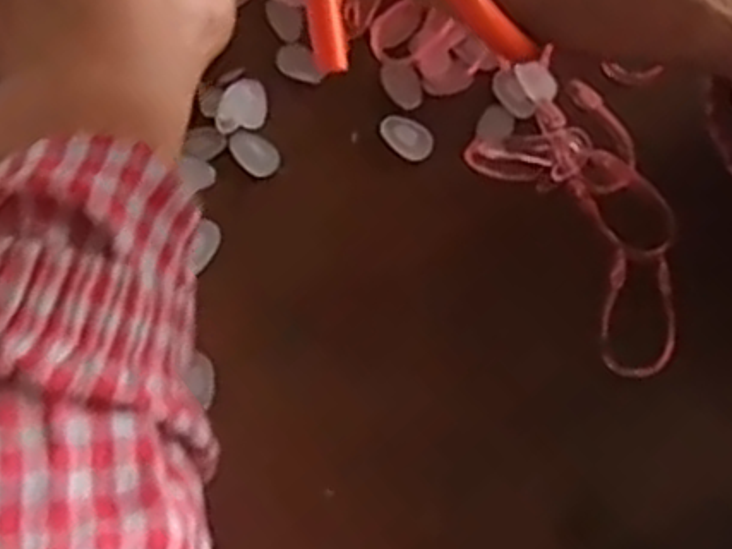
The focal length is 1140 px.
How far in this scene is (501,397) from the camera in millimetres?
328

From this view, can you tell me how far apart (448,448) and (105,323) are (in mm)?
114

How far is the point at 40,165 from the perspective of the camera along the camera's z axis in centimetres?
26.4

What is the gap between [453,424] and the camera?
1.077ft

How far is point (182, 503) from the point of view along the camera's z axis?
0.834ft

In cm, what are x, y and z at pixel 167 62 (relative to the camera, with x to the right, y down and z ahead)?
(-5.3, -5.6, 29.8)

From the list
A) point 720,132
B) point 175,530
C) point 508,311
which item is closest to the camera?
point 175,530

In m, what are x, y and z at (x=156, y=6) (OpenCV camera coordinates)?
(-0.057, -0.073, 0.304)

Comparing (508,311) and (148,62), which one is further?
(508,311)

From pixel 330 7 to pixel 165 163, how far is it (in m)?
0.083

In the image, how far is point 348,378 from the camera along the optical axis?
33.1cm

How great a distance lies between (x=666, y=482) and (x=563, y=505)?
0.094 ft

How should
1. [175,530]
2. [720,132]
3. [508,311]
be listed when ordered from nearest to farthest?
[175,530], [720,132], [508,311]

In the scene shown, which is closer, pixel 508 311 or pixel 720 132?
pixel 720 132

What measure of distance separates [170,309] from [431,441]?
94 millimetres

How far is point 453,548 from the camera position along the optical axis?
0.321 metres

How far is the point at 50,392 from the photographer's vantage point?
247 millimetres

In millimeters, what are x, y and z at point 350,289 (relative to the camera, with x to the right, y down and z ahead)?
(-5, 4, 337)

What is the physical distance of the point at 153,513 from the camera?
0.238m

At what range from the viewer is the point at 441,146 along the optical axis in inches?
13.70

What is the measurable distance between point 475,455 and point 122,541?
124mm

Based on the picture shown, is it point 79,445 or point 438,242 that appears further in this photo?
point 438,242

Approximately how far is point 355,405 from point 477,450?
0.120 ft
